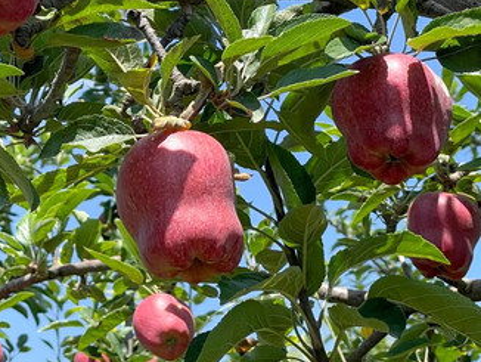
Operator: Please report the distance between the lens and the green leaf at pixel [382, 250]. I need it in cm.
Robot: approx. 84 cm
